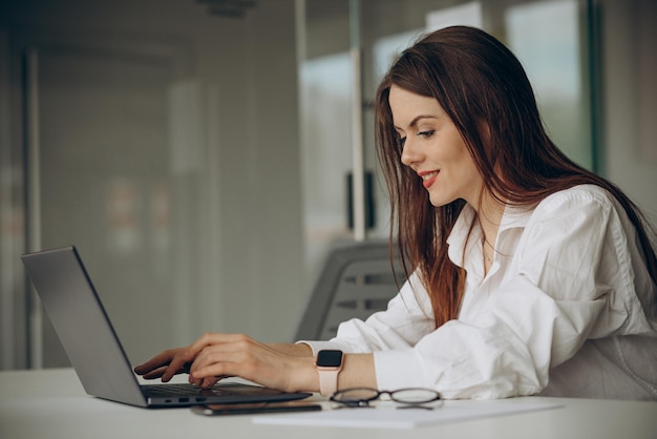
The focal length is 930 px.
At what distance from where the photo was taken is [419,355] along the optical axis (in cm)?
123

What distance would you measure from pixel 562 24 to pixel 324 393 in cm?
219

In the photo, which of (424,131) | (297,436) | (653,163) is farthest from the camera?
(653,163)

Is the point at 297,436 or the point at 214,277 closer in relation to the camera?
the point at 297,436

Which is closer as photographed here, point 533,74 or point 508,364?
point 508,364

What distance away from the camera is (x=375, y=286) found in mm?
2189

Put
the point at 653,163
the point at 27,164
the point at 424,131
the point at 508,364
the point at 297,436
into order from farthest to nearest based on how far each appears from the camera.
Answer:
the point at 27,164
the point at 653,163
the point at 424,131
the point at 508,364
the point at 297,436

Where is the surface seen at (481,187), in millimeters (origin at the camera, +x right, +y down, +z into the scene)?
(271, -57, 1647)

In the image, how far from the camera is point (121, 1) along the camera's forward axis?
142 inches

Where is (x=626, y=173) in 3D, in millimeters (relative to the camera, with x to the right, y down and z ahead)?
(958, -147, 2984)

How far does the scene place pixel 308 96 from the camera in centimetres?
393

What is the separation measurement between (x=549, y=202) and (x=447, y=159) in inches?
9.4

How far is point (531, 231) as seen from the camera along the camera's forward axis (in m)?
1.39

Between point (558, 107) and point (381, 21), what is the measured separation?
0.91 meters

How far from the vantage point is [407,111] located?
1623 millimetres

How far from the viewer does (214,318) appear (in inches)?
149

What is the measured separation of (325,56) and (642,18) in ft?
4.49

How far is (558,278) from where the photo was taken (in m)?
1.32

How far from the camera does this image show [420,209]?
1.85 metres

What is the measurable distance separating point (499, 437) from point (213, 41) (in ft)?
10.2

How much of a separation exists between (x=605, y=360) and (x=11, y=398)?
0.91 m

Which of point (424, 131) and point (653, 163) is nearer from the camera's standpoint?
point (424, 131)

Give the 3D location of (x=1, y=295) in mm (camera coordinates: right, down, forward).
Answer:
(-1191, 277, 3375)
